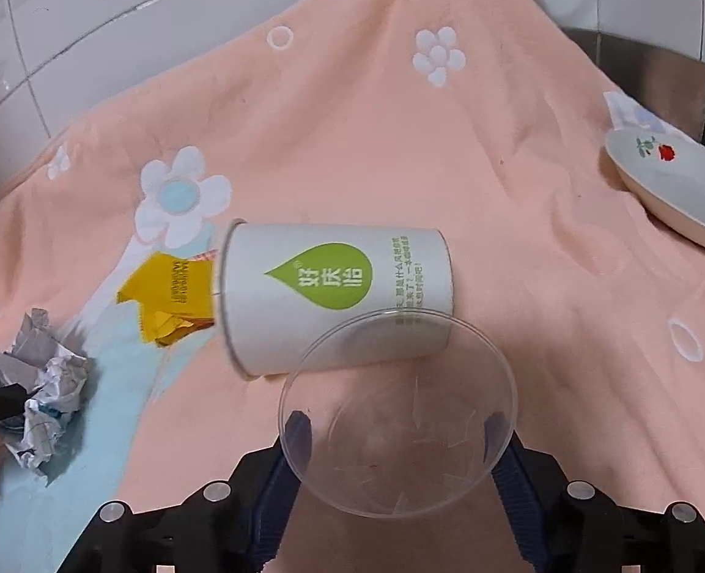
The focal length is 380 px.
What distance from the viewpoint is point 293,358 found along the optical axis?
0.443ft

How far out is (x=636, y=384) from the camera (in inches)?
4.58

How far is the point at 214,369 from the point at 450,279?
5.07 inches

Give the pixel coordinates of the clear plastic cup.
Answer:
(399, 416)

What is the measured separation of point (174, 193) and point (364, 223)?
190 millimetres

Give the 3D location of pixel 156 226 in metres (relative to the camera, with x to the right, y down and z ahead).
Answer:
(-0.184, -0.059, 0.316)

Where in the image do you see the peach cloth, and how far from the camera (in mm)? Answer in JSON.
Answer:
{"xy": [579, 288], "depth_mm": 162}

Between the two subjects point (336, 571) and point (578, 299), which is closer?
point (336, 571)

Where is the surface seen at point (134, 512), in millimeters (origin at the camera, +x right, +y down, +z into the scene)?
(-107, 101, 132)

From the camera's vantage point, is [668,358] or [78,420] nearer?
[668,358]

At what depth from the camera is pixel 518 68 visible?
0.754 feet

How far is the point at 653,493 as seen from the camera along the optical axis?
0.09 m

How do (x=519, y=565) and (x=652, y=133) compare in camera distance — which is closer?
(x=519, y=565)

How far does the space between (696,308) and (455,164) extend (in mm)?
179

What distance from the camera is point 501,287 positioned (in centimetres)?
18.0

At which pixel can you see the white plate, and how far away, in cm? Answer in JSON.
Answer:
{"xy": [702, 195], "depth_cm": 20.5}

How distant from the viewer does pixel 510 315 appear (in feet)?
0.54

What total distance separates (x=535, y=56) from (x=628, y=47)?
225 mm

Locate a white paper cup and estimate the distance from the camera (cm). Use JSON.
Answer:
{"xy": [334, 299], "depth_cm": 12.7}

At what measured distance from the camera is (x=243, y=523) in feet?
0.22

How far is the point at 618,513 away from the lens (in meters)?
0.05
